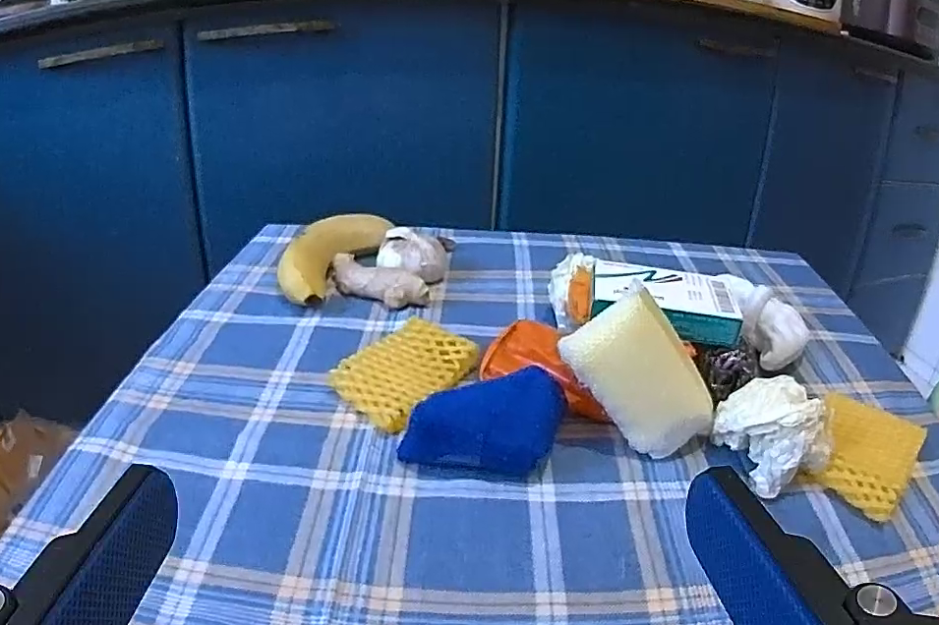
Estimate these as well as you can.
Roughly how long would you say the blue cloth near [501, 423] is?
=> 71 millimeters
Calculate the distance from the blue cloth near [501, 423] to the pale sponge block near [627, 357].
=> 70 millimeters
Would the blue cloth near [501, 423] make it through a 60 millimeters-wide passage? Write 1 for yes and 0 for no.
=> 1
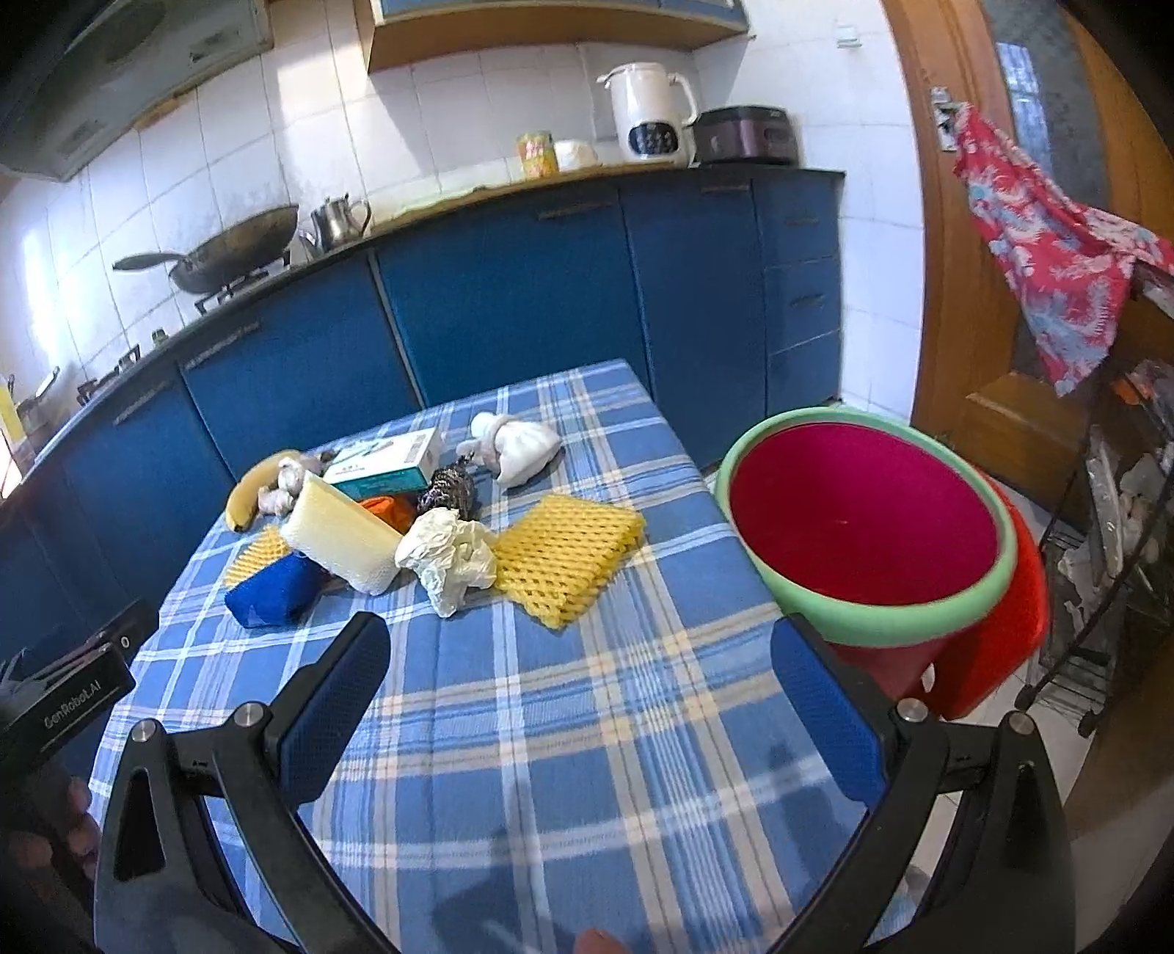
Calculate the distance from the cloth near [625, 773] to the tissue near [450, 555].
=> 145 millimeters
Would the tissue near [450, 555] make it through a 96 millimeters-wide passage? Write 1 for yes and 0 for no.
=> 1
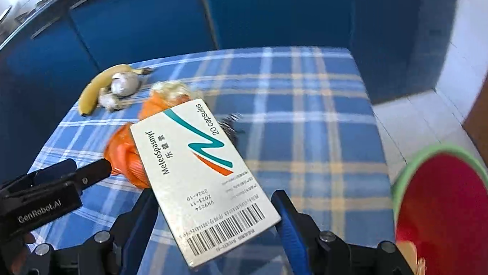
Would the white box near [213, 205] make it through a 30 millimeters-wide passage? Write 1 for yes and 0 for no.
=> 0
